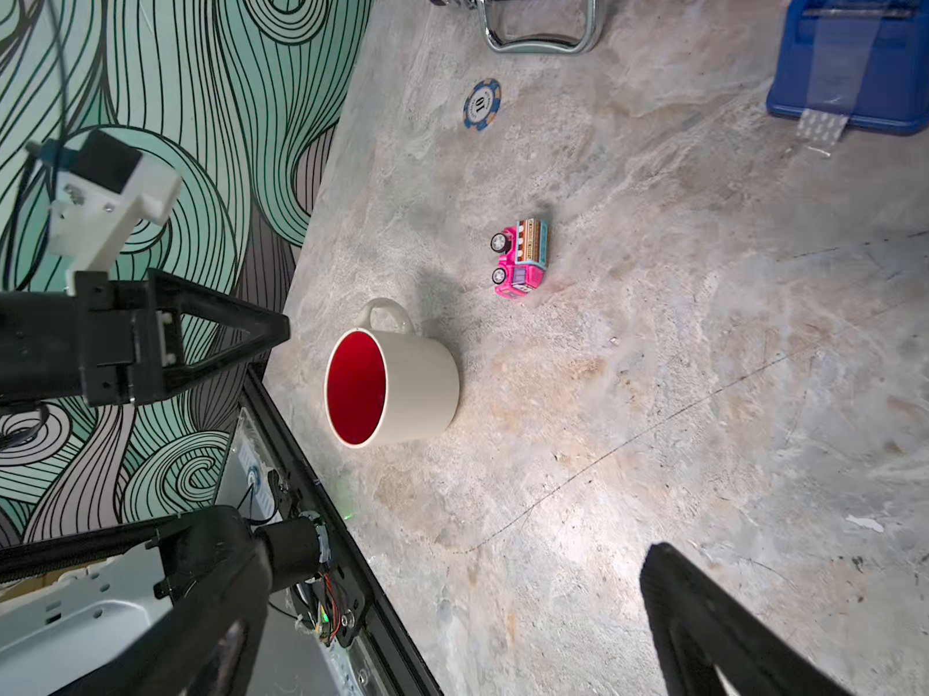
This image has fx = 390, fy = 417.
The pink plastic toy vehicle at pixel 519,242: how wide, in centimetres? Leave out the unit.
3.3

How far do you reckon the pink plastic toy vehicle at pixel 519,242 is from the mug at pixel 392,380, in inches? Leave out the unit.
5.1

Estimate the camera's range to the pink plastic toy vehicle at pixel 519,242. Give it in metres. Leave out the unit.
0.278

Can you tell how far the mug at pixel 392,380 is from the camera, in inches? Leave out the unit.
11.0

